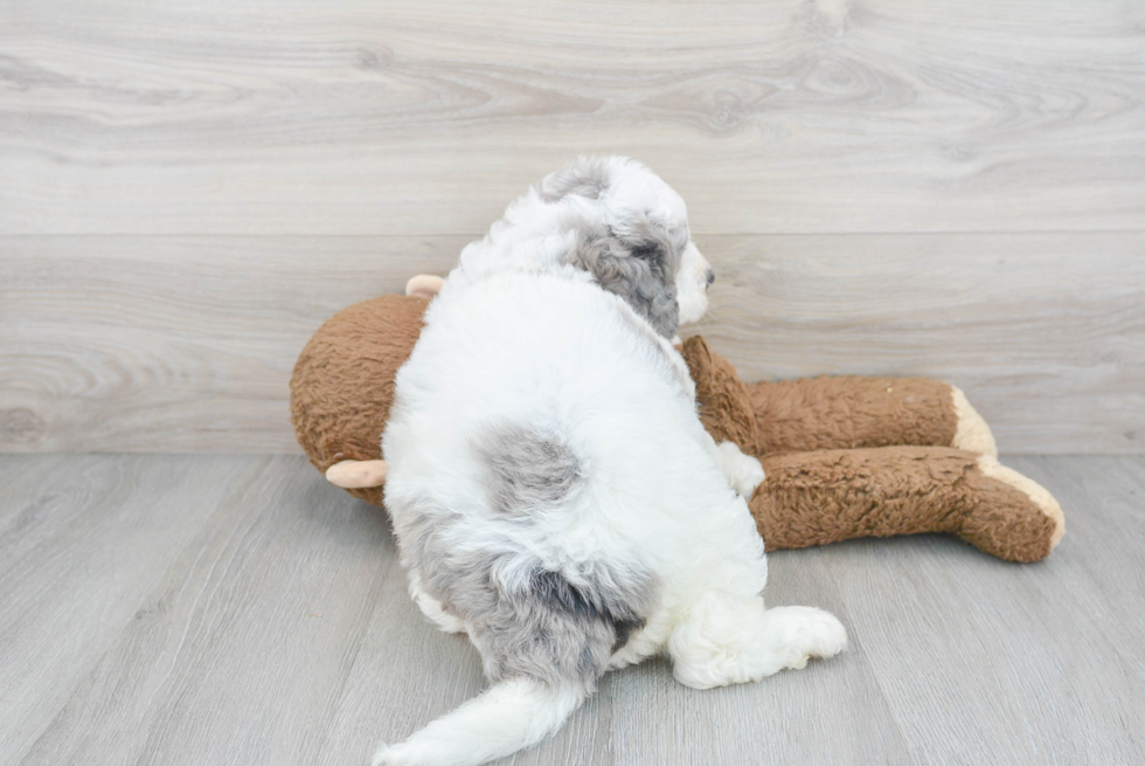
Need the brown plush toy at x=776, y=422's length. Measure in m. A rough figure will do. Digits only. 0.46
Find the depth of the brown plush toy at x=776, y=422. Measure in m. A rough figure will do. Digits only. 0.71
